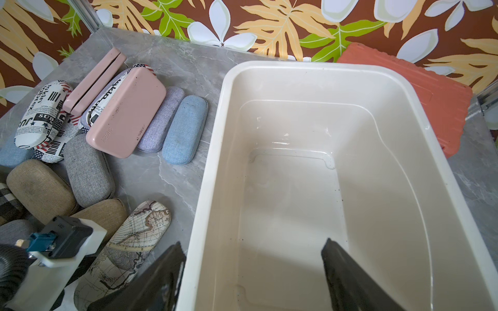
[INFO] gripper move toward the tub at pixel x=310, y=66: 2.9 in to the right, 3.3 in up and 6.9 in forward
